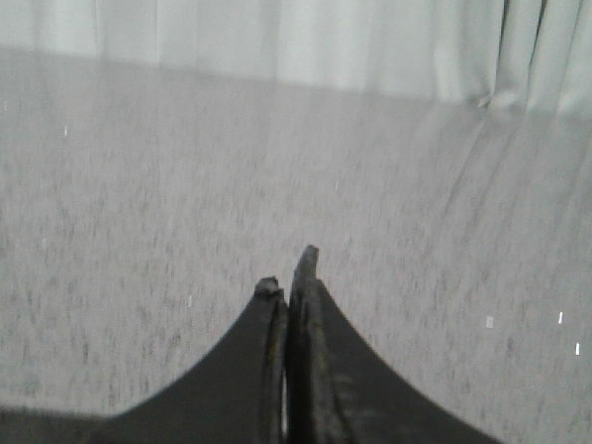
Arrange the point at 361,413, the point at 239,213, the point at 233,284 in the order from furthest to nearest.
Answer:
the point at 239,213
the point at 233,284
the point at 361,413

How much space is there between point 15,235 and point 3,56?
52.9 cm

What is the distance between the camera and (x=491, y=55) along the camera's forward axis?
730 mm

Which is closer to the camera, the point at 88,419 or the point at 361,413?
the point at 361,413

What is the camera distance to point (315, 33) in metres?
0.727

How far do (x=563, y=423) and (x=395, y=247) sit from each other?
0.144 m

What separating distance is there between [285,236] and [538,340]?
0.157 m

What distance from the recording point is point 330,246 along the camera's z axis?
1.044 ft

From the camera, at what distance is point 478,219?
381mm

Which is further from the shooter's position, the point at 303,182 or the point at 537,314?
the point at 303,182

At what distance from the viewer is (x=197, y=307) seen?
0.814 ft

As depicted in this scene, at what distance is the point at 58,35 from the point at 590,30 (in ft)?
2.626

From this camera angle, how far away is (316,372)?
3.01 inches

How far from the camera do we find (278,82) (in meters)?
0.747

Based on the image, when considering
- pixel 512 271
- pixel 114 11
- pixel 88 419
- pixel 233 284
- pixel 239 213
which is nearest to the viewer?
pixel 88 419

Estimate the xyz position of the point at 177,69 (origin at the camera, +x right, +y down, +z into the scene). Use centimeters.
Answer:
(-18.3, -23.5, 74.5)

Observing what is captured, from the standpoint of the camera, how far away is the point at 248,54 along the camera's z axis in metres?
0.742

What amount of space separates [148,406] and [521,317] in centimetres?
25.5

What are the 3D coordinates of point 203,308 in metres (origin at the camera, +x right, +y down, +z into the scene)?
(-0.047, 0.044, 0.249)

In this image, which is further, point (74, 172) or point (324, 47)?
point (324, 47)

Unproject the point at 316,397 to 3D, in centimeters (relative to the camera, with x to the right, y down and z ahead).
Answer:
(0.3, 2.5, 7.1)

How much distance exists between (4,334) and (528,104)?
78.2 cm

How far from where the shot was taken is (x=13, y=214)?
1.017 ft
